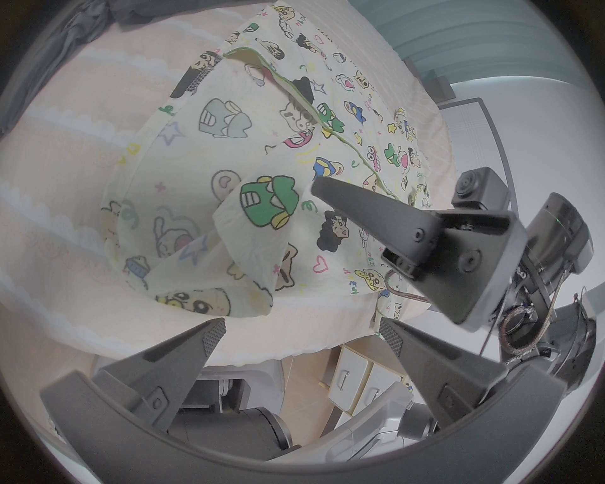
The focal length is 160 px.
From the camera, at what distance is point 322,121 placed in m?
0.16

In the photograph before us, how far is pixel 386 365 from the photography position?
0.59 metres

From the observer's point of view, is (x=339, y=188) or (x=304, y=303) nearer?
(x=339, y=188)

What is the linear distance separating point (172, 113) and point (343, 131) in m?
0.20

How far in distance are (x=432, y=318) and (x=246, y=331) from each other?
1024 millimetres

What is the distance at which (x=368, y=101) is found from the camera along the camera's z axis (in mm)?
250

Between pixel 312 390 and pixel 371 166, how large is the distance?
116.5 cm

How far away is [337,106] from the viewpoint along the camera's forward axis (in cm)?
19.3

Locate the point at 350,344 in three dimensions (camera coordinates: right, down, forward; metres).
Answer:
(0.273, 0.567, 0.796)

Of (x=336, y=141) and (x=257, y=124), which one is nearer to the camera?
(x=257, y=124)

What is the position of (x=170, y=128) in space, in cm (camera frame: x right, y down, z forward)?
(-10.3, -8.9, 9.0)

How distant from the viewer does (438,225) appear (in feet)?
0.22

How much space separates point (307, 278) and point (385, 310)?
201mm

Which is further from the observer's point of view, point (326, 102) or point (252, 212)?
point (326, 102)

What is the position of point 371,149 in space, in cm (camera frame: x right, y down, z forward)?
(11.9, -15.7, 24.0)

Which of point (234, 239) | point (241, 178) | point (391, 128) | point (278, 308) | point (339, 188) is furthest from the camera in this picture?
point (391, 128)

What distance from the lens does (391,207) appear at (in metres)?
0.07

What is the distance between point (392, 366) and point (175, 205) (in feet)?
3.02

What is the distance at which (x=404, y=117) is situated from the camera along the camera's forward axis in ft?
1.05

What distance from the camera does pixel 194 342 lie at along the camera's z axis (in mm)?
60

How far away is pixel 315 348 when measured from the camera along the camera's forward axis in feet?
0.66

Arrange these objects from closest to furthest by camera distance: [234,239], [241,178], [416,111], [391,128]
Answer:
[234,239] → [241,178] → [391,128] → [416,111]

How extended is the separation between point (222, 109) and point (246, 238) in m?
0.12
